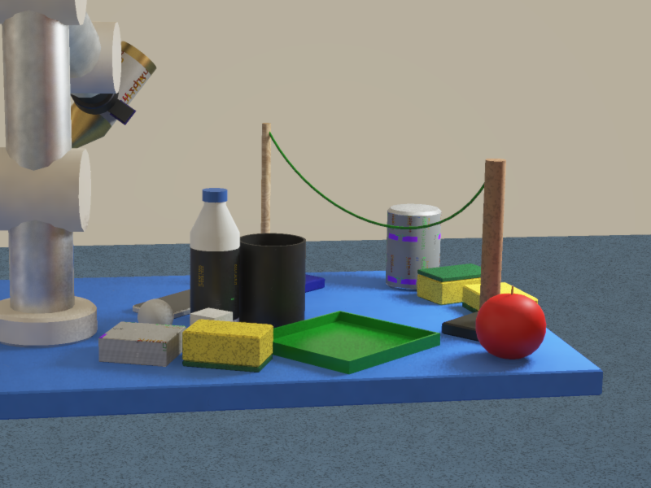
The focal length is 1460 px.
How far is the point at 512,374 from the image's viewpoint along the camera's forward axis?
1.61 metres

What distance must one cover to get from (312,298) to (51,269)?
392mm

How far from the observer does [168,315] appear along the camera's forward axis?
5.666 feet

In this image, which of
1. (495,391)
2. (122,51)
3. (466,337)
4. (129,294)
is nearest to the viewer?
(495,391)

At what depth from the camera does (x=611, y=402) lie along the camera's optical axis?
418.1 centimetres

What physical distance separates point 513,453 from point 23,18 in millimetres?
2405

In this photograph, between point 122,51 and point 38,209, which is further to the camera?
point 122,51

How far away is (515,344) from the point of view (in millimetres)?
1630

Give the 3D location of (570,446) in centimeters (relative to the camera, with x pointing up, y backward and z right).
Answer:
(-52.9, -379.5, 63.7)

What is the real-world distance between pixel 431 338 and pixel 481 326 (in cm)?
7.8

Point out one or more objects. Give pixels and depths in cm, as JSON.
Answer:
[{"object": "can", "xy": [411, 244], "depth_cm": 197.2}, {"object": "box", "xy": [141, 344], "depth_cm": 161.0}]

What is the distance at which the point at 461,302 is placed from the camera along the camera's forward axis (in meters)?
1.93

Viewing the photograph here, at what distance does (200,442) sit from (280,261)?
82.54 inches

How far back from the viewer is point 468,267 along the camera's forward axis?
6.467 feet

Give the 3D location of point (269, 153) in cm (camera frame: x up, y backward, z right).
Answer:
(12.2, -196.0, -7.5)

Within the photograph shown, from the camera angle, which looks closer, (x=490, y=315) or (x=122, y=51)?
(x=490, y=315)

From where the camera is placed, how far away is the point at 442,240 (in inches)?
255.44

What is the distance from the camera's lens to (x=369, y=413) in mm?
4038
